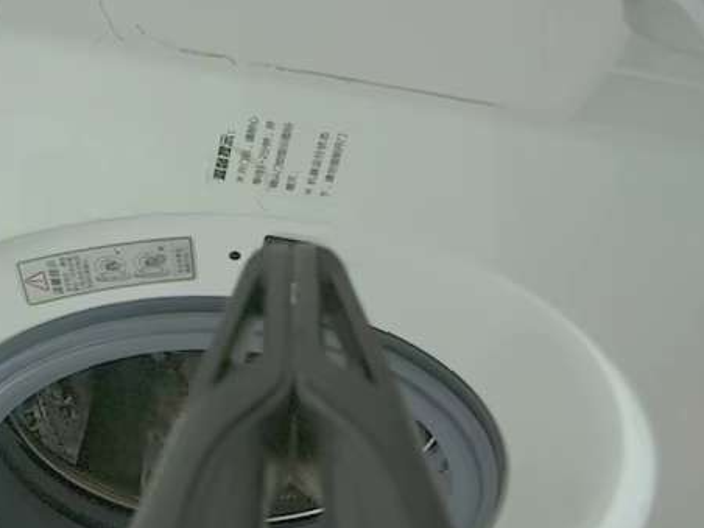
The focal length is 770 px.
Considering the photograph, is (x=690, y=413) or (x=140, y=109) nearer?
(x=140, y=109)

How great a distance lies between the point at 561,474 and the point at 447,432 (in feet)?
0.309

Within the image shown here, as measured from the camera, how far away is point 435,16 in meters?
0.353

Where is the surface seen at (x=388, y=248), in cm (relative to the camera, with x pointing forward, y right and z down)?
(35.2, 1.6, -0.8)

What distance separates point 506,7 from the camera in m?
0.388

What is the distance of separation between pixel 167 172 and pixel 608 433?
302mm

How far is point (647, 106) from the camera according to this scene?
325 millimetres

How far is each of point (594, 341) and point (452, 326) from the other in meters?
0.066

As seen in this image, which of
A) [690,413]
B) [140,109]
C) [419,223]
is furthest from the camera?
[690,413]

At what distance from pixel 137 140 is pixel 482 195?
13.7 cm

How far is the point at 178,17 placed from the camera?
0.930 feet

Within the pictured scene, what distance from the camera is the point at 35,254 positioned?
0.339 metres

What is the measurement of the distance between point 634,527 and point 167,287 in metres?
0.326

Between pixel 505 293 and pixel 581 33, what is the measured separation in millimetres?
134

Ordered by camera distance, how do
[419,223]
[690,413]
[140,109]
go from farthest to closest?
[690,413] → [419,223] → [140,109]

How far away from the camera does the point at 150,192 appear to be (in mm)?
298

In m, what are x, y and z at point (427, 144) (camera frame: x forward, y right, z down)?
(0.296, 0.028, -0.046)

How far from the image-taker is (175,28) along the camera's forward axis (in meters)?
0.276

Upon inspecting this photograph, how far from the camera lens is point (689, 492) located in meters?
0.466

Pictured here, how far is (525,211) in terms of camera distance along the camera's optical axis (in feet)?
1.054

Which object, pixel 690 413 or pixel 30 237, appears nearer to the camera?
pixel 30 237

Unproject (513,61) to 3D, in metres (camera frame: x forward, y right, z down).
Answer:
(0.330, 0.068, -0.087)
